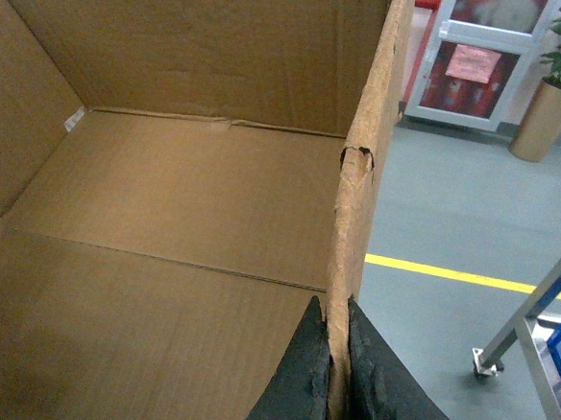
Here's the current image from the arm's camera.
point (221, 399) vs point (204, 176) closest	point (221, 399)
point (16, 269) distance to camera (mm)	304
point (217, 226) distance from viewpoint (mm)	309
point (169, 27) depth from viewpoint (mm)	290
